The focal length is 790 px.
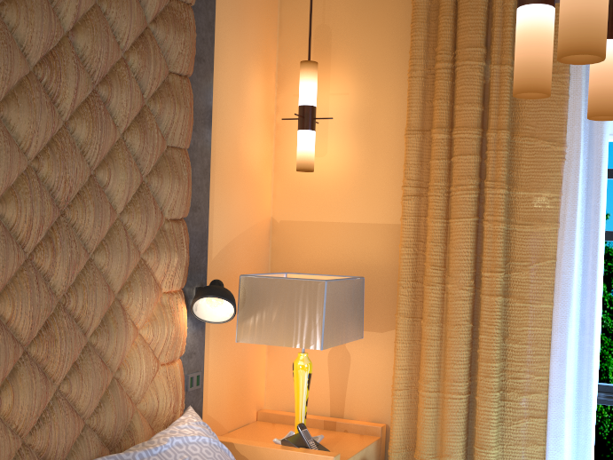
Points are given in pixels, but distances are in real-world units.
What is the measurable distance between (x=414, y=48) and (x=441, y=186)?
66 cm

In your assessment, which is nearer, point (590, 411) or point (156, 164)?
point (156, 164)

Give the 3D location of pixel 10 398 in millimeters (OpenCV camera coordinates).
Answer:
(-906, 517, 2460)

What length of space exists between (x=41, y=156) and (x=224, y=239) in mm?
1299

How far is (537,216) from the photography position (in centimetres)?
347

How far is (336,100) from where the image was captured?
4.06m

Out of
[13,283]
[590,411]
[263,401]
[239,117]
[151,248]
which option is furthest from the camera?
[263,401]

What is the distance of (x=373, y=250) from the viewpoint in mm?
3957

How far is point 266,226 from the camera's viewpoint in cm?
415

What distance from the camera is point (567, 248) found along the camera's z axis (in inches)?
134

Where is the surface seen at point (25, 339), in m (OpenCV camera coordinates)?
(-0.88, 0.35, 2.53)

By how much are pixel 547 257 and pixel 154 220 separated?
1.71 metres

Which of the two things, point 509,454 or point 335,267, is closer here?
point 509,454

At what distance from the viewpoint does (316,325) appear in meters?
3.32

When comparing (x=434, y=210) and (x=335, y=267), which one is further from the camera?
(x=335, y=267)

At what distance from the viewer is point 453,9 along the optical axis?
3.63 meters

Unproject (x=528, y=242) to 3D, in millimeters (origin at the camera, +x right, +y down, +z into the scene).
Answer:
(999, 57, 3486)

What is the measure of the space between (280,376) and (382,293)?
2.38 feet

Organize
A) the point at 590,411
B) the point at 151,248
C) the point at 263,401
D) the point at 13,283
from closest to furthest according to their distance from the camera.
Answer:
1. the point at 13,283
2. the point at 151,248
3. the point at 590,411
4. the point at 263,401

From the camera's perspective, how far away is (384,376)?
3.91m

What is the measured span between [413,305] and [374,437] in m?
0.70

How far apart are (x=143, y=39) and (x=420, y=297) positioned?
5.49 feet

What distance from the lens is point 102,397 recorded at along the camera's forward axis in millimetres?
2887
